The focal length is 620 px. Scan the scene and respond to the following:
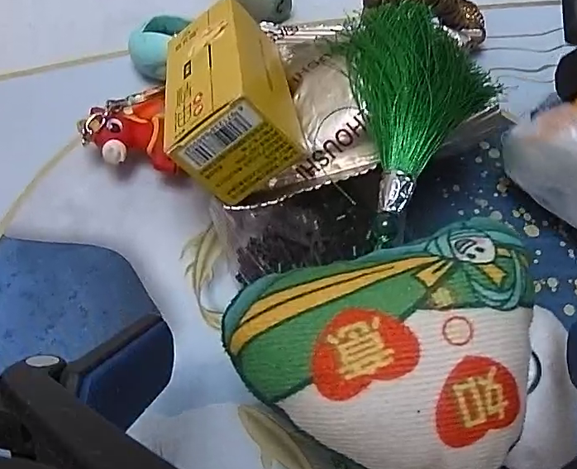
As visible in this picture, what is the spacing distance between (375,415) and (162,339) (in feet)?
0.17

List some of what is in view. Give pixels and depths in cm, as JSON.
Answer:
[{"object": "foil packet", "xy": [330, 127], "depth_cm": 20.0}, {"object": "yellow box", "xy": [228, 100], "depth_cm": 17.1}, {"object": "printed cloth pouch", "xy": [396, 351], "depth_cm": 12.7}, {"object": "green tassel", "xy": [410, 102], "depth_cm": 18.4}]

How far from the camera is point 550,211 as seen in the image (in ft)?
0.70

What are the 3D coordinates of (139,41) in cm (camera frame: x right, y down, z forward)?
(-6.3, -7.7, 24.0)

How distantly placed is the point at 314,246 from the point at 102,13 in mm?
170

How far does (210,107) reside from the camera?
175mm

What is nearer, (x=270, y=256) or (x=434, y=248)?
(x=434, y=248)

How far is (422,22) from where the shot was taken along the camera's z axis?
20.4cm

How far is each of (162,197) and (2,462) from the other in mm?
159

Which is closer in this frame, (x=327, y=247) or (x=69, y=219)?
(x=327, y=247)

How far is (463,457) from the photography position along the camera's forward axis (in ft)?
0.41

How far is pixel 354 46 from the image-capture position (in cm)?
20.6

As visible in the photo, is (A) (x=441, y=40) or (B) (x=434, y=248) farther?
(A) (x=441, y=40)

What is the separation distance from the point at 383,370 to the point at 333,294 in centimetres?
2.1

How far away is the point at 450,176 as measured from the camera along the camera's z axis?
231 mm

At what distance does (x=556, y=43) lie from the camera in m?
0.28

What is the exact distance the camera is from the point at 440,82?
19.0 centimetres

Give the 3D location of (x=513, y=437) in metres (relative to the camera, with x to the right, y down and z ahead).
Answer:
(0.051, 0.048, 0.132)
